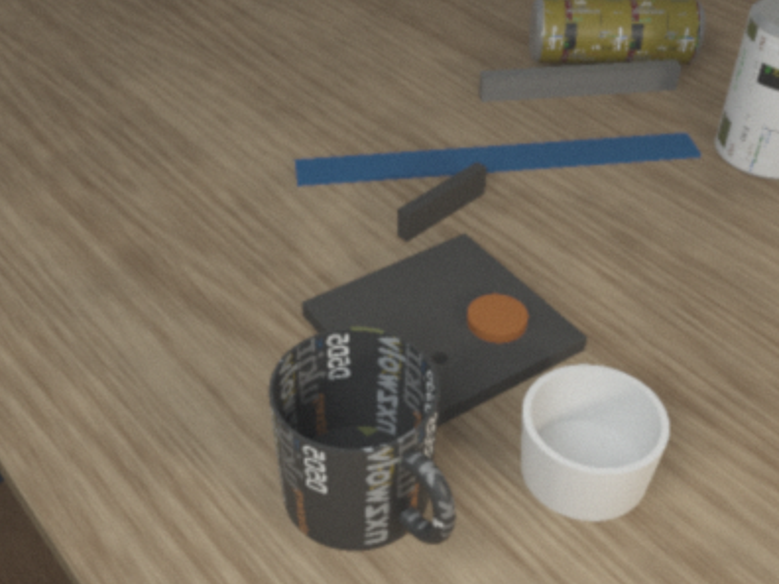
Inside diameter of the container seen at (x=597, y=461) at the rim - 2.5 inches
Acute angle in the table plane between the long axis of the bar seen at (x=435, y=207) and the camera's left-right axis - 45°
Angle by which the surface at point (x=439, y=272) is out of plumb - 90°
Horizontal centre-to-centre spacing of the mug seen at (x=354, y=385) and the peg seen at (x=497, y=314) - 5.4 inches
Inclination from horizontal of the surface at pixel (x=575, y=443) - 0°
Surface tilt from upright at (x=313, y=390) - 1°
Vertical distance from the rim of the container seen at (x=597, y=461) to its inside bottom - 1.4 inches
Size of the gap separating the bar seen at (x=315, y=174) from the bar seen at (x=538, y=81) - 2.6 inches
